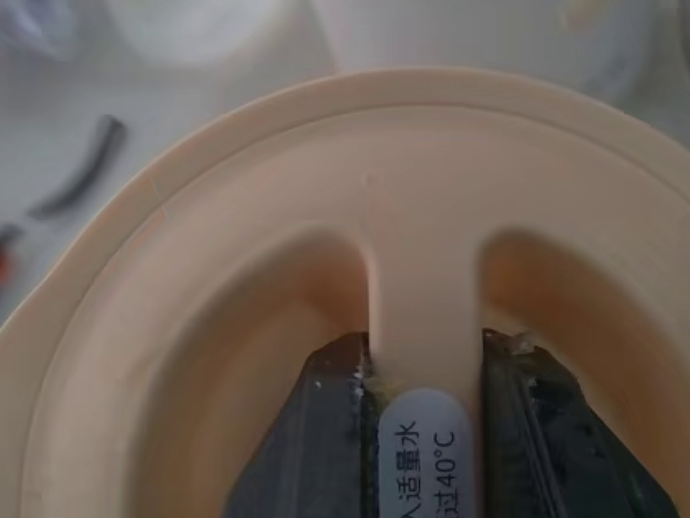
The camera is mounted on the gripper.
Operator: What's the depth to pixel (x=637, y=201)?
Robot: about 101 mm
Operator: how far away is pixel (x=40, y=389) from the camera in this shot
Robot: about 98 mm
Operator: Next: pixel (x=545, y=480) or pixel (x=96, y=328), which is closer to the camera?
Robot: pixel (x=545, y=480)
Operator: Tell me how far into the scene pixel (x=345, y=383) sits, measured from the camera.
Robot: about 77 mm
